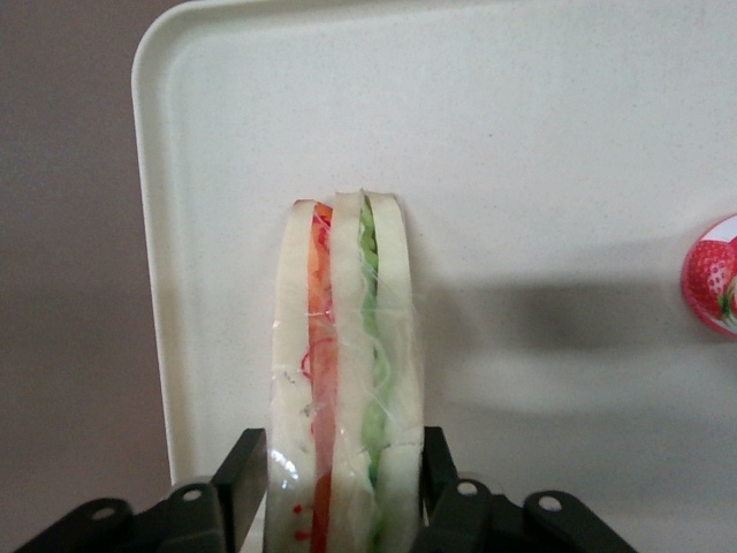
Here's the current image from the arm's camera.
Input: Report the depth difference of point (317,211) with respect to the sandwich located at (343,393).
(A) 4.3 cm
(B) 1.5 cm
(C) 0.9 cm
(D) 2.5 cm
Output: (A) 4.3 cm
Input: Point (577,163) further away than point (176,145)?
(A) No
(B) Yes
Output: (A) No
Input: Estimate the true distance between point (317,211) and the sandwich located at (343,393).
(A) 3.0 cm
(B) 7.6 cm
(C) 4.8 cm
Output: (B) 7.6 cm
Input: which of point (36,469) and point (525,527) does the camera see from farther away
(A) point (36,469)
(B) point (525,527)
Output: (A) point (36,469)
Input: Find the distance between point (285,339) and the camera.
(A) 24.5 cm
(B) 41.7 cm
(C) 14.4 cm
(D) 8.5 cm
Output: (C) 14.4 cm
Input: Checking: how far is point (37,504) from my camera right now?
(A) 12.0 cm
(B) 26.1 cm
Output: (B) 26.1 cm
